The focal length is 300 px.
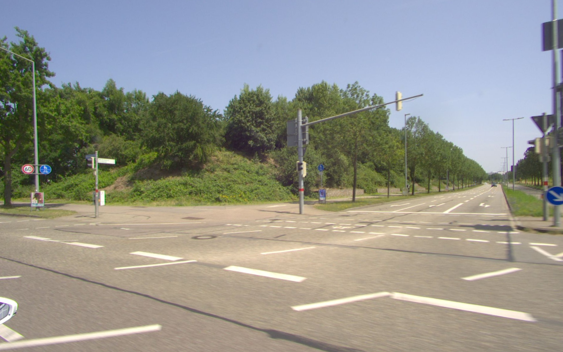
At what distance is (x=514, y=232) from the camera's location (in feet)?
31.3

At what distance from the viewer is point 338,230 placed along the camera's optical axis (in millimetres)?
10815

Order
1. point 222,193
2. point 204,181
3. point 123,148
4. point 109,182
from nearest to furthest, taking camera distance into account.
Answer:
point 222,193 → point 204,181 → point 109,182 → point 123,148

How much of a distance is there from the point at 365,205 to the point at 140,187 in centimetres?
1992

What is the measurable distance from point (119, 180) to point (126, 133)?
13.5 m

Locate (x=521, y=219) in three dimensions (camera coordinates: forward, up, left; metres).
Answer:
(12.69, -1.79, -10.16)

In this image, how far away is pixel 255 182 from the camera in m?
32.7

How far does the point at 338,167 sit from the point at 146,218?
106ft

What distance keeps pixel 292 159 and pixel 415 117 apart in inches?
823

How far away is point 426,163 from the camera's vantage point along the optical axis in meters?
54.0

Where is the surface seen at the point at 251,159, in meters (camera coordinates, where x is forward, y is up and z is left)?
(40.01, 2.08, 3.91)

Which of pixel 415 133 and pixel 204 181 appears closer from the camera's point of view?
pixel 204 181

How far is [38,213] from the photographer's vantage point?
1759 cm

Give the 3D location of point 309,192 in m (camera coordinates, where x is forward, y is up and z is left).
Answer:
(35.07, -1.81, -3.25)

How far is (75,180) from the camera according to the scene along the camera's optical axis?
32673 millimetres

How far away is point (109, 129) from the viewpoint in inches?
1594

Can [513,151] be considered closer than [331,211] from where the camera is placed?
No

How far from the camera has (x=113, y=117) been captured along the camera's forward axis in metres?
39.0

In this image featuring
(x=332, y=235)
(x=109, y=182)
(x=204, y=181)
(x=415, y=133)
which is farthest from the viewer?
(x=415, y=133)

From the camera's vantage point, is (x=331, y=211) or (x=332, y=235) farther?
(x=331, y=211)

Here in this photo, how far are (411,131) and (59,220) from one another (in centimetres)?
4248

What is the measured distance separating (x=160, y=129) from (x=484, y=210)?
2768 cm

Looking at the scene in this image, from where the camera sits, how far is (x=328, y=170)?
1803 inches
